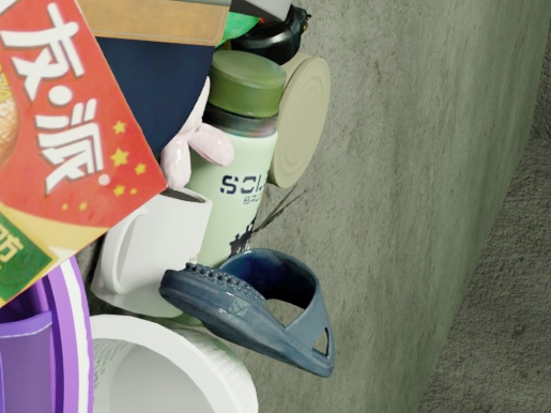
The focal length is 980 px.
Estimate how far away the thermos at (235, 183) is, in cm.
82.9
